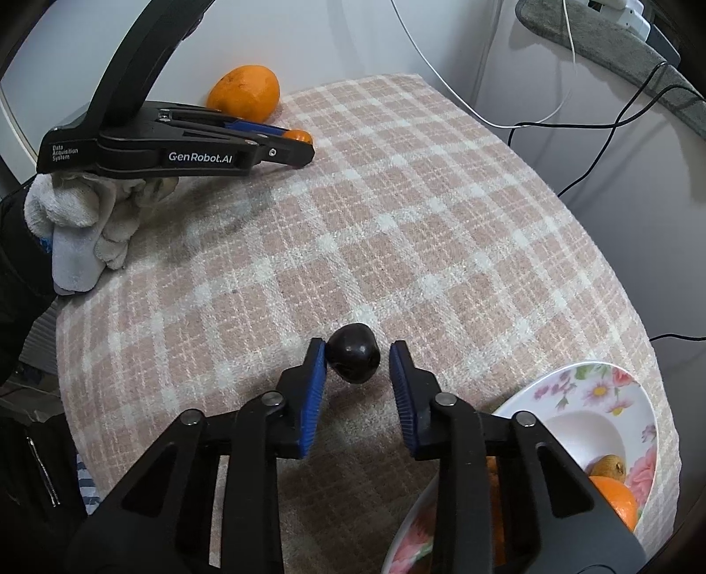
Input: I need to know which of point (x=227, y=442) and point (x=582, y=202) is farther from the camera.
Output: Point (x=582, y=202) is further.
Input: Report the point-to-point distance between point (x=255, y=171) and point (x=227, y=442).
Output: 181 millimeters or so.
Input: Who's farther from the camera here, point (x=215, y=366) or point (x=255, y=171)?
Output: I'd go with point (x=255, y=171).
